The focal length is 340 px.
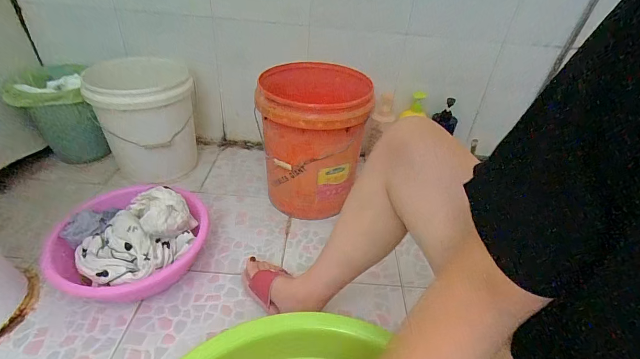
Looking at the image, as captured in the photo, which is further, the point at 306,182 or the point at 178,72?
the point at 178,72

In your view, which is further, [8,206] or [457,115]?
[457,115]

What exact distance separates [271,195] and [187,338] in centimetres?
41.7

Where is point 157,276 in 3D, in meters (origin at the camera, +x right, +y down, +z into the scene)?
(-0.328, 0.197, 0.683)

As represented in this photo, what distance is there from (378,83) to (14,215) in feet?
3.372

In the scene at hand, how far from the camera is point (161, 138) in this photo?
926 millimetres

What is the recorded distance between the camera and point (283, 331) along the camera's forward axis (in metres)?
0.510

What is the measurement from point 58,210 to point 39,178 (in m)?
0.150

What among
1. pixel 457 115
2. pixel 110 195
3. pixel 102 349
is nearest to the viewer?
pixel 102 349

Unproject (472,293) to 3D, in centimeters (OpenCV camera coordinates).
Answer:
(14.7, 11.0, 32.5)

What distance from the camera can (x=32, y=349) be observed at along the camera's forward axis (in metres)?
0.636

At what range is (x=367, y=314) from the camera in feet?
2.479

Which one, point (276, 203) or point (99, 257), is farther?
point (276, 203)

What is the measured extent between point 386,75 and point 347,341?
750 millimetres

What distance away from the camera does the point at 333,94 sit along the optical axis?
101.2 cm

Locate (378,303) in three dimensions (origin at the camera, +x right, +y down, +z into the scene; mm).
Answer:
(135, 287, 781)

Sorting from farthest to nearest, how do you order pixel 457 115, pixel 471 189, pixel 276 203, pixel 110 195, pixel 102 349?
pixel 457 115
pixel 276 203
pixel 110 195
pixel 102 349
pixel 471 189

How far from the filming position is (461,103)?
111.5cm

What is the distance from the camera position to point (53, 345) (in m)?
0.646

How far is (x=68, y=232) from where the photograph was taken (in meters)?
0.727

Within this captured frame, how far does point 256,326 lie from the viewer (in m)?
0.505

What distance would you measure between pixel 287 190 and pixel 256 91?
28.2 cm
